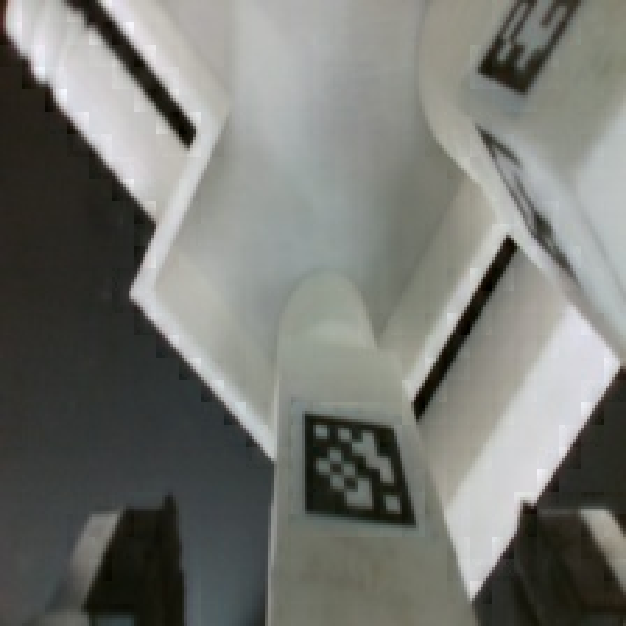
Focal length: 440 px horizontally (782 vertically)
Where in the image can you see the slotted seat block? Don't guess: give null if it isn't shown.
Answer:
[308, 169]
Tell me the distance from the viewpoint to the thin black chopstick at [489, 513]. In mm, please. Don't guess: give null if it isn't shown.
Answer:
null
